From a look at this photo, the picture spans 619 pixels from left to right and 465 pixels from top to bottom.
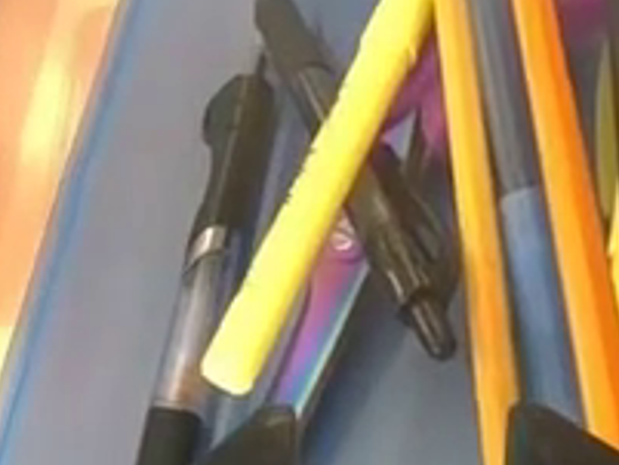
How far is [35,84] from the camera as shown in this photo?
328 millimetres

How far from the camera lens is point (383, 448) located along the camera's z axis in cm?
17.6

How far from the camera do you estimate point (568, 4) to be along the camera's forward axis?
17.3cm

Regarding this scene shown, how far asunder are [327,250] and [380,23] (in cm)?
4.3

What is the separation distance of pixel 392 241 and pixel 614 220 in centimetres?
4.1

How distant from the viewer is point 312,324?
7.49 inches

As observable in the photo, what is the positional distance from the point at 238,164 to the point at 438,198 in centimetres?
6.7

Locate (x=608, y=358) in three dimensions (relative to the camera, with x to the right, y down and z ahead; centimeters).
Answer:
(3.8, 1.6, 12.7)

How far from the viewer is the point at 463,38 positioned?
0.17 meters

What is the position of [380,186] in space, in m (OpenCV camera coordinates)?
(0.013, -0.008, 0.179)

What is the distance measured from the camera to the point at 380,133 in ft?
0.60

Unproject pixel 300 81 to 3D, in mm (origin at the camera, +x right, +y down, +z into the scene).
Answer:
(-2, -34, 232)

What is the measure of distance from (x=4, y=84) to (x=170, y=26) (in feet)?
0.39

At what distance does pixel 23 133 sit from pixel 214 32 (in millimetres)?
89

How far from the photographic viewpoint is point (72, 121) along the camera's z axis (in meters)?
0.30

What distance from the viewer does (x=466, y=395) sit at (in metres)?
0.17

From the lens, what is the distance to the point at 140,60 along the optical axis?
0.765 feet
